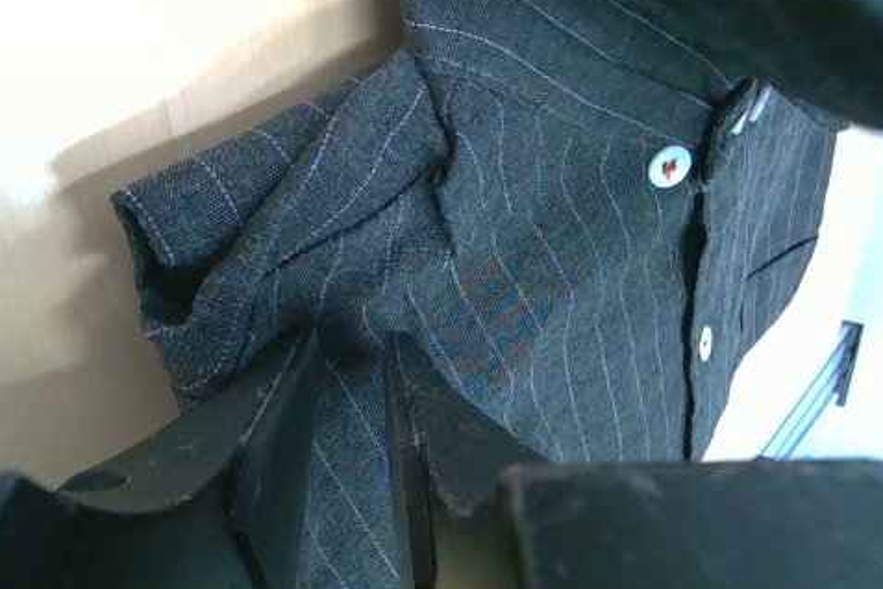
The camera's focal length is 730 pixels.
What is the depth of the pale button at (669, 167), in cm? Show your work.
Physical size ≈ 1.3 cm
Opposite edges: (652, 184), (687, 150)
Size in pixels = sqrt((687 - 652)^2 + (184 - 150)^2) = 49 px
Distance = focal length * physical size / size in pixels = 730 * 1.3 / 49 = 19.4 cm
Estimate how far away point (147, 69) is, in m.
0.113
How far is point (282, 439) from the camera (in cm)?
11.0
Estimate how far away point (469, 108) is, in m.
0.136
